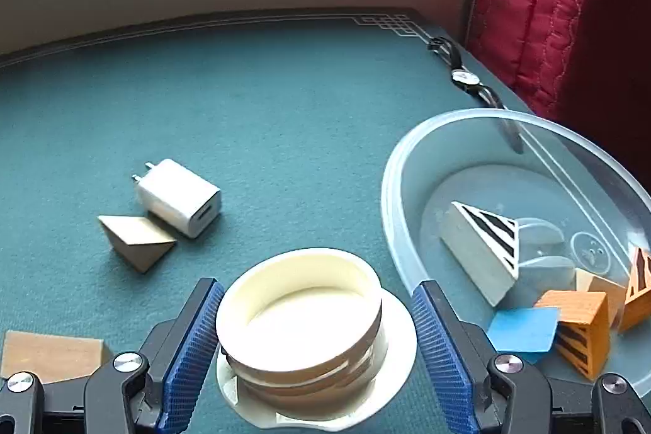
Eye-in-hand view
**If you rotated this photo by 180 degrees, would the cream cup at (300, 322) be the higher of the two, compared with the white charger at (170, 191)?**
Yes.

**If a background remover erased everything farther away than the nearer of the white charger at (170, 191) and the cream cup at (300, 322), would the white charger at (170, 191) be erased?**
Yes.

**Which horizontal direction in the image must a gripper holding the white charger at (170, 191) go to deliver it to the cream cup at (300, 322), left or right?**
Right.

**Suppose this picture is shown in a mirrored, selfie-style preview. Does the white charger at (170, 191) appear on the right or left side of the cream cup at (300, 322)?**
Right.

